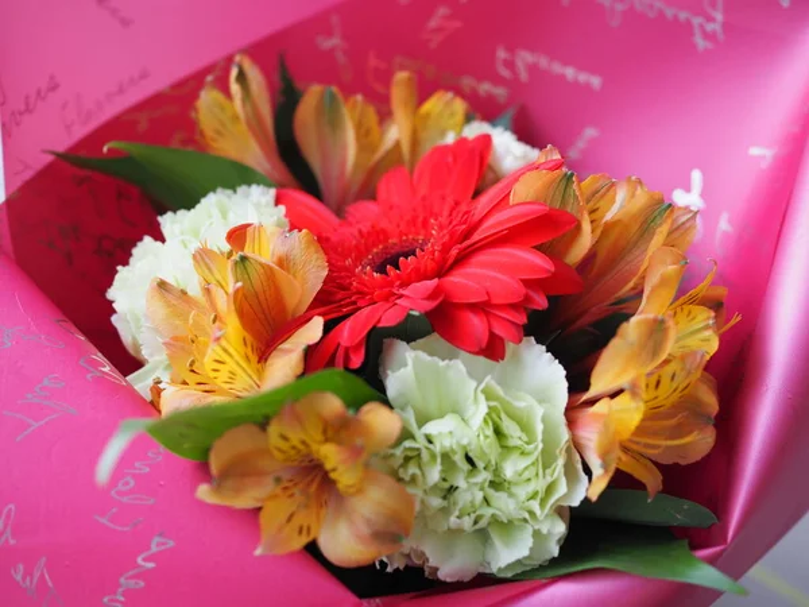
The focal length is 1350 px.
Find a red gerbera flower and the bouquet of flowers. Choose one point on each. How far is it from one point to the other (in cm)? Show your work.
Red gerbera flower: pixel (436, 256), depth ≈ 44.8 cm
Bouquet of flowers: pixel (417, 336), depth ≈ 44.4 cm
Offset across the image ≈ 2.7 cm
Depth offset = 44.8 - 44.4 = 0.4 cm
Distance = √(offset across the image² + depth offset²) = √(2.7² + 0.4²) = 2.7 cm
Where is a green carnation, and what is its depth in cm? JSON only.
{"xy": [482, 456], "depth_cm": 41.6}
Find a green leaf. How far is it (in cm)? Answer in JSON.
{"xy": [228, 416], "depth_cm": 39.5}
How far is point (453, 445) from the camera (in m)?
0.413
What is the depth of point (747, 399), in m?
0.458
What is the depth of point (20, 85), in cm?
53.5
